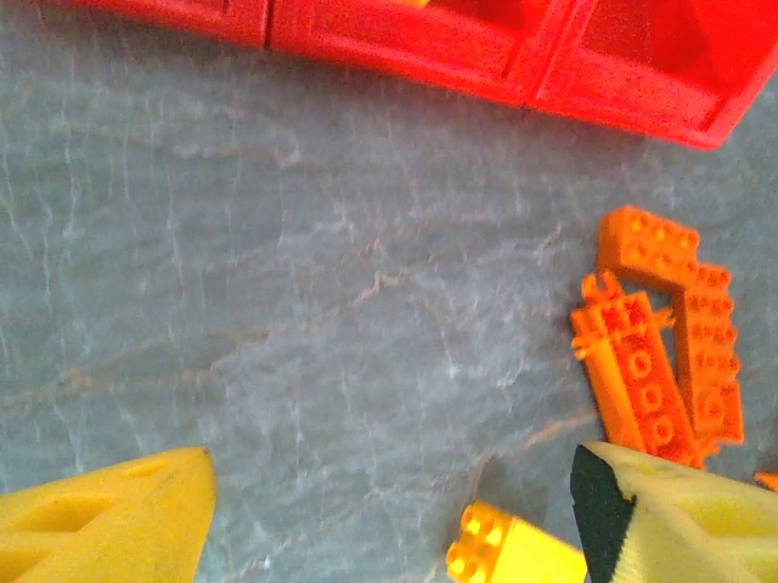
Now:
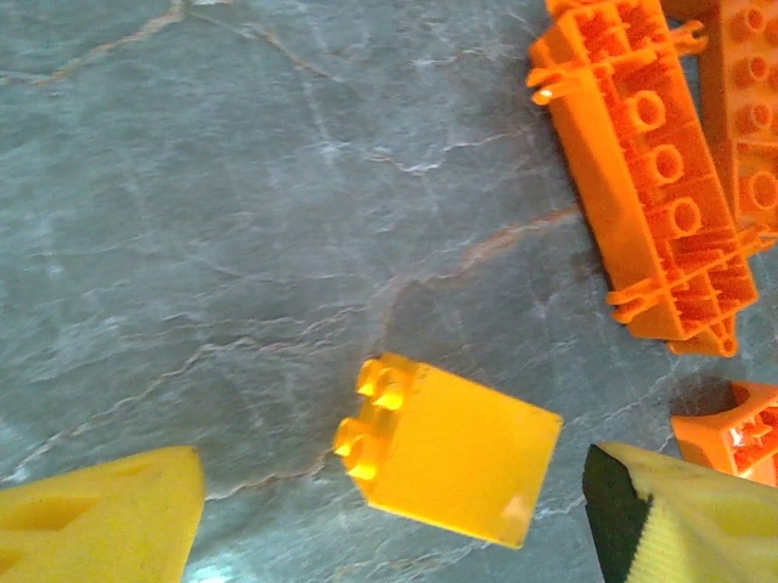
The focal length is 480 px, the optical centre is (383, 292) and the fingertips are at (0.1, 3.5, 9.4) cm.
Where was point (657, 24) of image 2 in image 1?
[646, 312]
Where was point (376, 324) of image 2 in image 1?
[471, 482]
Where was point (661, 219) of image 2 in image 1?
[648, 431]
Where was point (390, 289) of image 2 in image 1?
[481, 459]
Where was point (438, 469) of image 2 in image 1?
out of view
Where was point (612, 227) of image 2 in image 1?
[618, 430]
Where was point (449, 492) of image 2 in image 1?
out of view
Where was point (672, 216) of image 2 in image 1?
[655, 430]
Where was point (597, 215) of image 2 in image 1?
[609, 421]
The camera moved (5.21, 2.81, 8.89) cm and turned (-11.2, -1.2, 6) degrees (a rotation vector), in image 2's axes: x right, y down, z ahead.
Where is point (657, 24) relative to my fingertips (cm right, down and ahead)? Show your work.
Match in image 1: (646, 312)
Lens distortion: small
Corrected for the turn = (646, 312) rotated by (11.2, 1.2, -6) degrees = (659, 188)
Shift in y = 188 - 24 = 164 px
Pixels from centre = 188 - 292 = -104 px
Depth = (focal length × move down - pixels from centre × move ahead) / shift = (480 × 2.81 - (-104) × 8.89) / 164 = (1348.8 - (-924.56)) / 164 = 2273.36 / 164 = 13.9 cm
Right of the camera ≈ 8.0 cm
Down from the camera ≈ -7.9 cm
From the fingertips = (right, down, depth) - fingertips = (8.0, -7.9, 13.9) - (0.1, 3.5, 9.4) = (7.9, -11.4, 4.5) cm
Is that point where the fingertips would close? no
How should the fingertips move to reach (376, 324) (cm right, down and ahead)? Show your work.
Match in image 1: (471, 482)
Lens distortion: small
Corrected for the turn = (471, 482) rotated by (11.2, 1.2, -6) degrees = (490, 371)
Shift in x = 490 - 376 = 114 px
Pixels from centre = 490 - 383 = 107 px
Depth = (focal length × move right - pixels from centre × move ahead) / shift = (480 × 5.21 - 107 × 8.89) / 114 = (2500.8 - 951.23) / 114 = 1549.57 / 114 = 13.6 cm
Right of the camera = (x - centre x) × depth / focal length = (376 - 383) × 13.6 / 480 = -0.2 cm
Down from the camera = (y - centre y) × depth / focal length = (324 - 292) × 13.6 / 480 = 0.9 cm
From the fingertips = (right, down, depth) - fingertips = (-0.2, 0.9, 13.6) - (0.1, 3.5, 9.4) = (-0.3, -2.6, 4.2) cm
Is that point where the fingertips would close? no
